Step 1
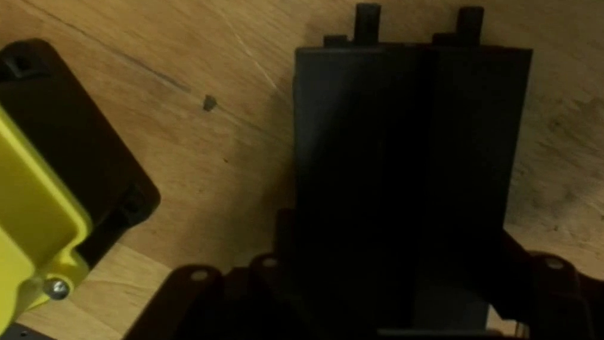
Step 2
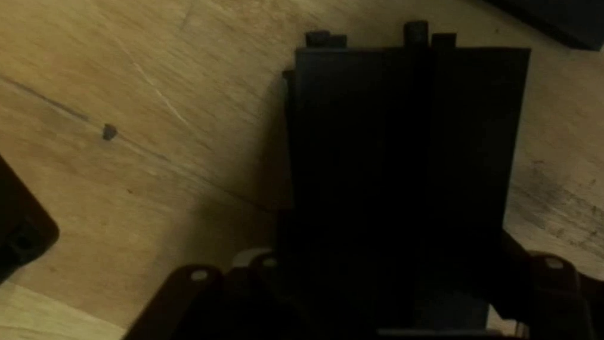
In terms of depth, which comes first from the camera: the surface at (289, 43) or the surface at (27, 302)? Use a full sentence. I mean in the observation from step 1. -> Out of the surface at (289, 43) and the surface at (27, 302), closest to the camera is the surface at (27, 302).
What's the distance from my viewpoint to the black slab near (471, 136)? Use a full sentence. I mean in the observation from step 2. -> Along the camera's viewing axis, the black slab near (471, 136) is 0.128 meters out.
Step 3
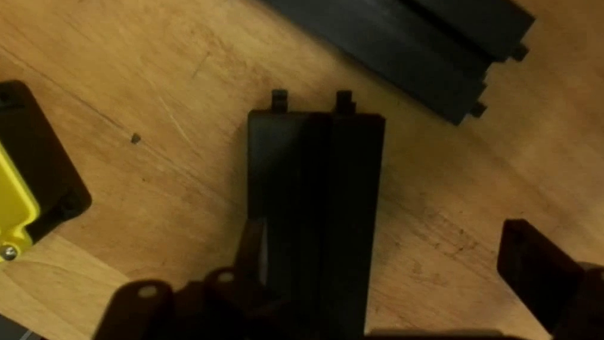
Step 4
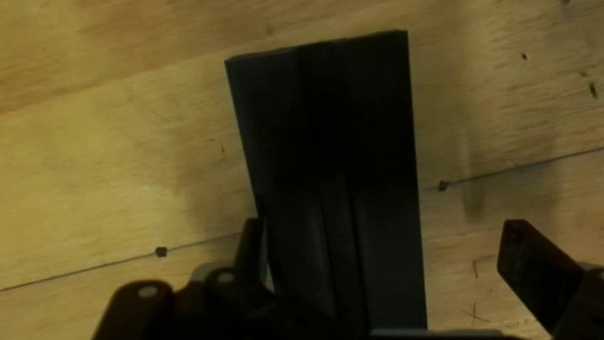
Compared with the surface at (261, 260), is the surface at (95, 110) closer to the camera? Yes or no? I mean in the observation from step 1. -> no
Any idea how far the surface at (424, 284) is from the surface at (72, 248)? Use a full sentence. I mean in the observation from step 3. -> The Euclidean distance from the surface at (424, 284) to the surface at (72, 248) measures 0.218 meters.
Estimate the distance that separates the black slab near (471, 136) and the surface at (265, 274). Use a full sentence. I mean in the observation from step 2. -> The 3D distance between the black slab near (471, 136) and the surface at (265, 274) comes to 0.071 meters.
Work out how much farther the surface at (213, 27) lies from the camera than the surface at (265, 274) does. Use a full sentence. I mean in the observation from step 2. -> The offset in depth of the surface at (213, 27) relative to the surface at (265, 274) is 0.038 meters.
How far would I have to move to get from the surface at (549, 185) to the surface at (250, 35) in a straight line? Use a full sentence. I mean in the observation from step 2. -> The distance of the surface at (549, 185) from the surface at (250, 35) is about 0.134 meters.
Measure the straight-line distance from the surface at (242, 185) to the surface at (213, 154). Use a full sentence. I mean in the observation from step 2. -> A string stretched from the surface at (242, 185) to the surface at (213, 154) would measure 0.017 meters.
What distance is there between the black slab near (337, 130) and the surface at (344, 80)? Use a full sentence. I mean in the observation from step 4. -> The distance from the black slab near (337, 130) to the surface at (344, 80) is 0.017 meters.
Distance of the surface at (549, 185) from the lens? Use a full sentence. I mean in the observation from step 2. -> The camera is separated from the surface at (549, 185) by 0.180 meters.
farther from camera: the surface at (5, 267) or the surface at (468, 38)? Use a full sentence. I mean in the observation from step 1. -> For the surface at (5, 267) versus the surface at (468, 38), the deeper object is the surface at (468, 38).
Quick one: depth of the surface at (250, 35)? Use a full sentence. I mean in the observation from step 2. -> The range from the camera to the surface at (250, 35) is 0.155 meters.
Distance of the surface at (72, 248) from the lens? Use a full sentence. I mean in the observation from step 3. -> The surface at (72, 248) lies at roughly 0.264 meters from the camera.
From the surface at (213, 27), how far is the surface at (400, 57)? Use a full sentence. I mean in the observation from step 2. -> A straight line from the surface at (213, 27) to the surface at (400, 57) would be 0.067 meters long.
